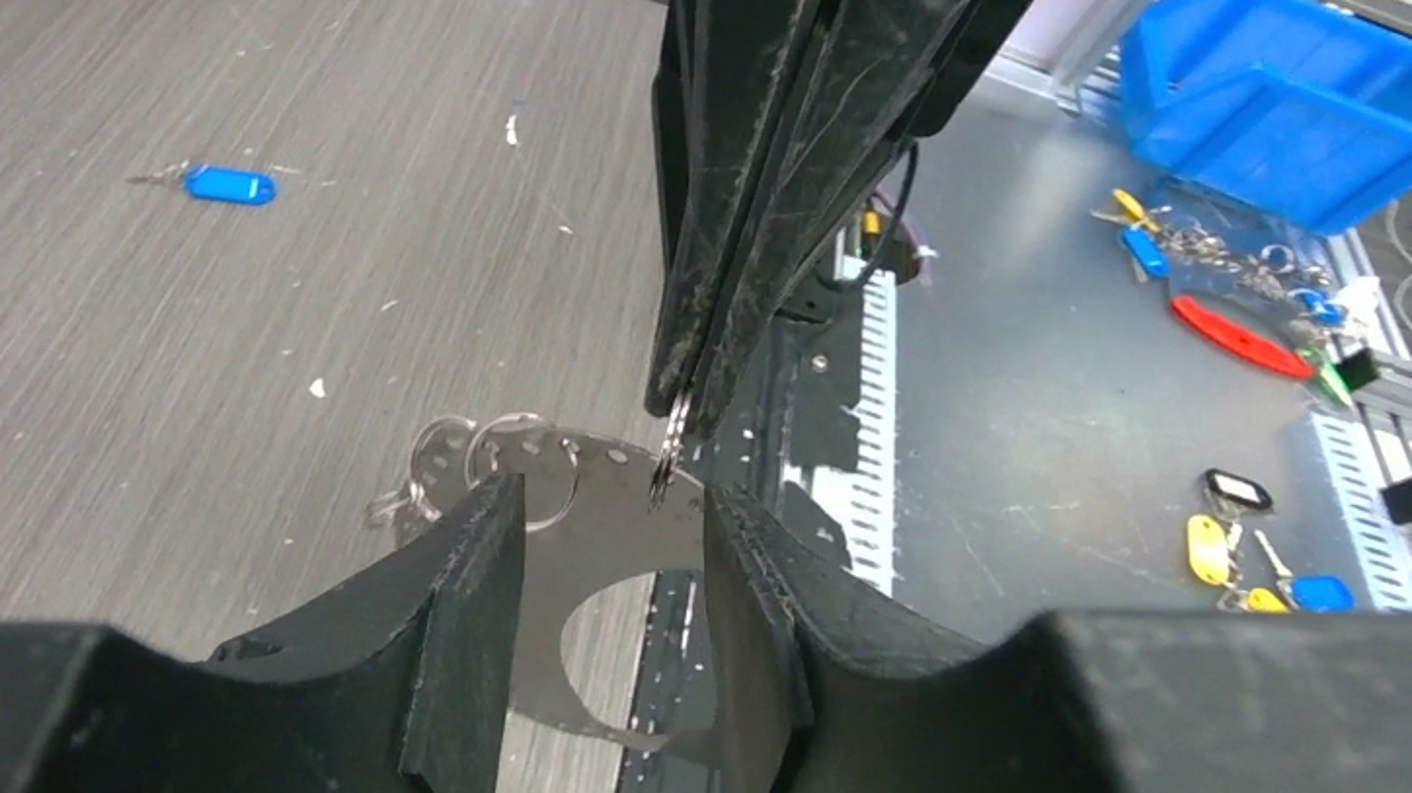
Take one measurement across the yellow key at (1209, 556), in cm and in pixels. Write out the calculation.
Real span ~ 4.4 cm
Edge pixels: (1205, 516), (1212, 584)
Span in pixels = sqrt((1212 - 1205)**2 + (584 - 516)**2) = 68 px
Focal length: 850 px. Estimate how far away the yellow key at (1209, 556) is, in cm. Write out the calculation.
Depth = focal length * real span / span in pixels = 850 * 4.4 / 68 = 55.0 cm
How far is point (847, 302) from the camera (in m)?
0.557
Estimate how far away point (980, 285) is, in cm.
60.1
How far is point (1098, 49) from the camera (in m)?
0.757
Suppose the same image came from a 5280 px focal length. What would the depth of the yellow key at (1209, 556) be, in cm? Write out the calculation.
Depth = focal length * real span / span in pixels = 5280 * 4.4 / 68 = 341.6 cm
